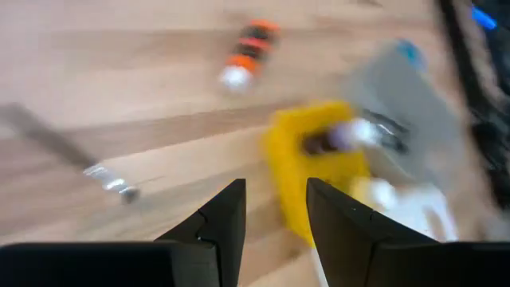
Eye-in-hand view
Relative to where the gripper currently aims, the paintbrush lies 8.6 inches to the left and 0.2 inches up.
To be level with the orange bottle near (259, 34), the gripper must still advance 9.8 inches.
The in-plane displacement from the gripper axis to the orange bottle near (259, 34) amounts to 0.3 inches to the left and 3.0 inches up.
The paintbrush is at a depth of 8.8 inches.
